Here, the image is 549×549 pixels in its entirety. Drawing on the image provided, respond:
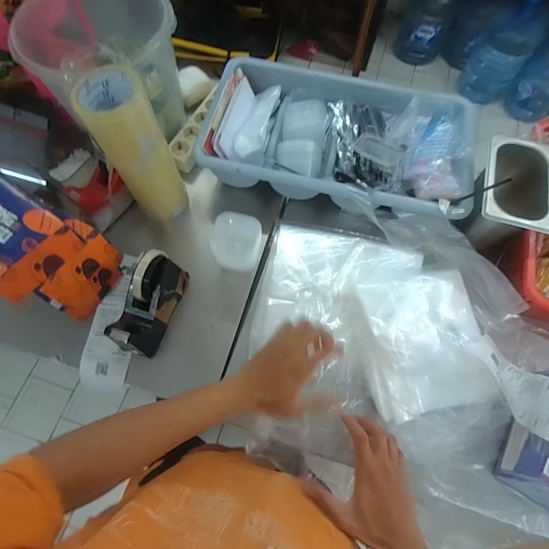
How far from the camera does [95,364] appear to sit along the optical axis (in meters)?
0.556

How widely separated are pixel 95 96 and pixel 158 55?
0.542 feet

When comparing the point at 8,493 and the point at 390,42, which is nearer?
the point at 8,493

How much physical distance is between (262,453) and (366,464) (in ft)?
0.510

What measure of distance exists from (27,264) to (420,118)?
2.215 feet

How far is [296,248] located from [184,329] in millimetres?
269

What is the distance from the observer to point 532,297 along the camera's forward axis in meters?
0.537

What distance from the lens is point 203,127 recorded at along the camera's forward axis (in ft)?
2.088

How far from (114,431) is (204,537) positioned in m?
0.144

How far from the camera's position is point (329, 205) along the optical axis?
730 millimetres

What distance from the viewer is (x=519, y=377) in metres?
0.544

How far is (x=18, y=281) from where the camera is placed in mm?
408

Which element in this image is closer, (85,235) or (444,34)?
(85,235)

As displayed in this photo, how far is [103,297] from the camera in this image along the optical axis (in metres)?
0.607

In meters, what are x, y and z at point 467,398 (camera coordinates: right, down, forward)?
(0.287, 0.186, 0.505)

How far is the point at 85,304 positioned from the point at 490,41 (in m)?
2.381

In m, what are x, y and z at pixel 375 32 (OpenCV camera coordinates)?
(0.647, -1.555, 2.186)

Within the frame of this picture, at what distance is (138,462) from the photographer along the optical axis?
37.0 cm

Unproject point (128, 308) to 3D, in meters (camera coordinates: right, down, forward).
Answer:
(-0.234, 0.054, 0.540)

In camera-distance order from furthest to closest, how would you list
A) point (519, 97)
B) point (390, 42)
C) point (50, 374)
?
1. point (390, 42)
2. point (519, 97)
3. point (50, 374)

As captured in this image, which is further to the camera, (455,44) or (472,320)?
(455,44)

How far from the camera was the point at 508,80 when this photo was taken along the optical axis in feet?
6.280

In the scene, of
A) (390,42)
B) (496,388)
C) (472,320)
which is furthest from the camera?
(390,42)
